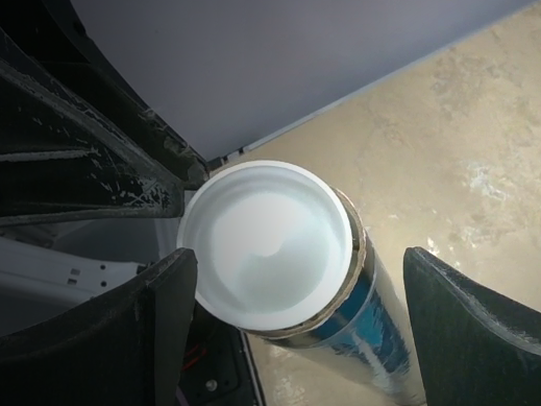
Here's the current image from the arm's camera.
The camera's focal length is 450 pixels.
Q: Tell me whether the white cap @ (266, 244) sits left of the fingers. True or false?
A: true
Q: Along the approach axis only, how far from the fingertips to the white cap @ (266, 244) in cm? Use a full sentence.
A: To be level with the white cap @ (266, 244), the gripper must still advance 1.8 centimetres.
